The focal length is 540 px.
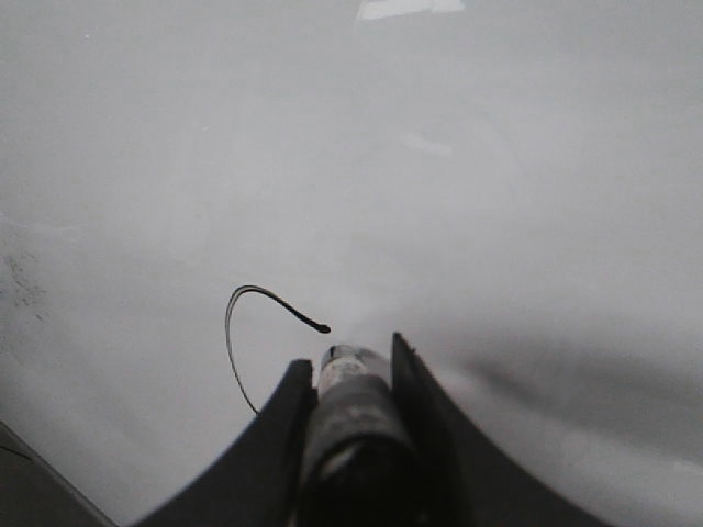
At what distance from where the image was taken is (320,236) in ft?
0.627

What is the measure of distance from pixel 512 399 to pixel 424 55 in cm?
10.4

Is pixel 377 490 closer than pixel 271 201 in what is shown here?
Yes

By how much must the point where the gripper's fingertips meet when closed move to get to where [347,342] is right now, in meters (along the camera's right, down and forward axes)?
(-0.003, 0.002, 0.086)

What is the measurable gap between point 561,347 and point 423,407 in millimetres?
77

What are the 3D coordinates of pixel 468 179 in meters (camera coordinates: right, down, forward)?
(0.033, -0.020, 0.149)

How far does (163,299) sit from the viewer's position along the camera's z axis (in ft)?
0.924

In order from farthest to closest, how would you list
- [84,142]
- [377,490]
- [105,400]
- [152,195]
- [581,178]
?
[105,400] > [84,142] > [152,195] > [581,178] > [377,490]

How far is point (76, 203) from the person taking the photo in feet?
0.998

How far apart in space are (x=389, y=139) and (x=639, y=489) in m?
0.120

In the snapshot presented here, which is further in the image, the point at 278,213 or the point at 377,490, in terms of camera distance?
the point at 278,213

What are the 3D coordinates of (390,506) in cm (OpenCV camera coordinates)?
(0.5, 3.1, 6.5)

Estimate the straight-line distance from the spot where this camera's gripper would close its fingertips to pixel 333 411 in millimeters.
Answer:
29

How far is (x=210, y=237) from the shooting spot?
0.766ft

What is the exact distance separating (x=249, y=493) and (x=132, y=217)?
9.04 inches

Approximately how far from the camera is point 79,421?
449mm

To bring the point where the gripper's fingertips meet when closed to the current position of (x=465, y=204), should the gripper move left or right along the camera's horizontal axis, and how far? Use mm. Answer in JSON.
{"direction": "right", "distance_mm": 30}

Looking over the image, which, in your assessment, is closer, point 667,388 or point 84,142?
point 667,388

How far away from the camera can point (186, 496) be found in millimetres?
68

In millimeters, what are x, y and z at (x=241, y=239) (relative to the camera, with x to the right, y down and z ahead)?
(-44, -4, 220)

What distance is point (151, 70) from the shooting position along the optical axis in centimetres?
21.8

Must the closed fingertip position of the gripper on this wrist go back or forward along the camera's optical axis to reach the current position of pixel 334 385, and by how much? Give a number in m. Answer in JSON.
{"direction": "back", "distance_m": 0.019}

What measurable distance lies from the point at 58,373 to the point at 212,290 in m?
0.268

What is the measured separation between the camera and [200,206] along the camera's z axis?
0.230 m

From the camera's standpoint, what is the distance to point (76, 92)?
261 mm

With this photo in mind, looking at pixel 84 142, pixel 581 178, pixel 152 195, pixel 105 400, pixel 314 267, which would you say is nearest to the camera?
pixel 581 178

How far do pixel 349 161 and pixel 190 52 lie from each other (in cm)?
7.9
